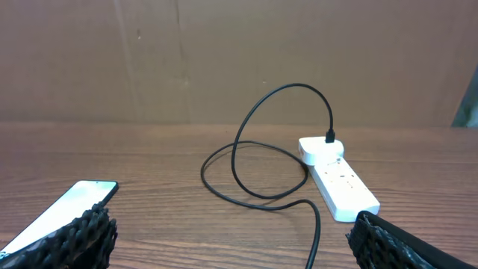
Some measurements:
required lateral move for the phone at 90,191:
Left.
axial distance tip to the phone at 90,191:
238 mm.
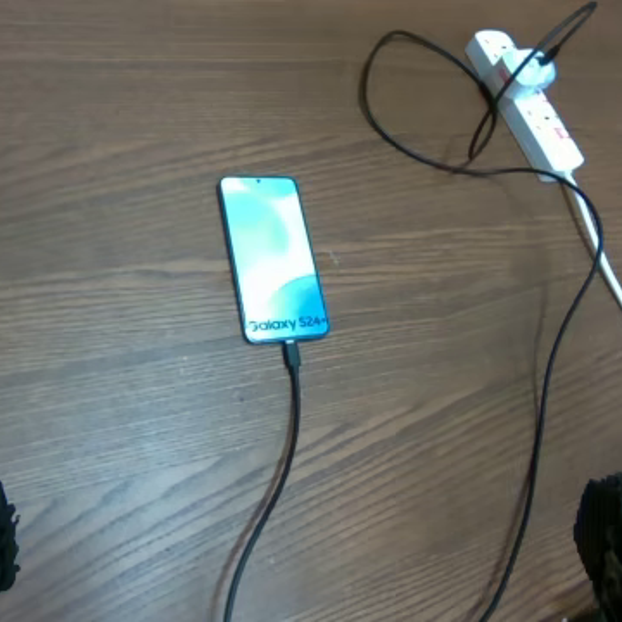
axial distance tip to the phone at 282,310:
357 mm.
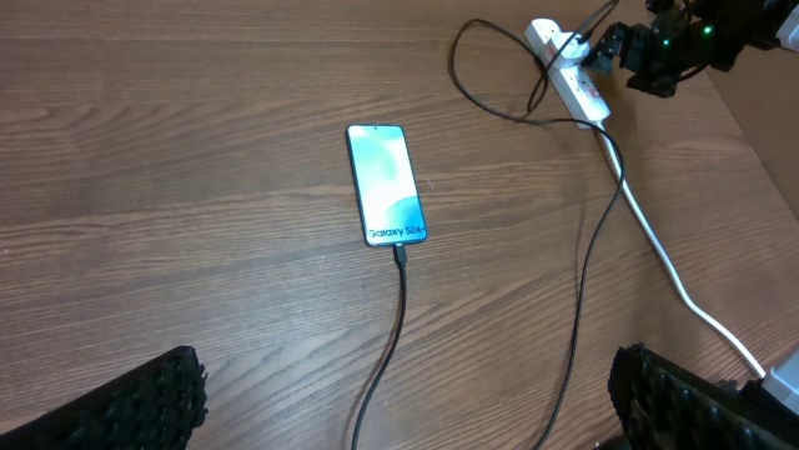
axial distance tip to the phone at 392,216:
362 mm.
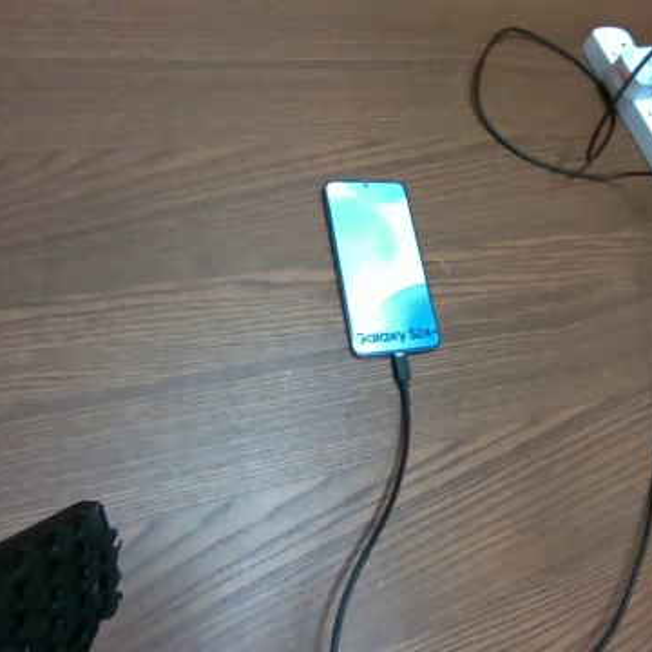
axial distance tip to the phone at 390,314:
362 mm.
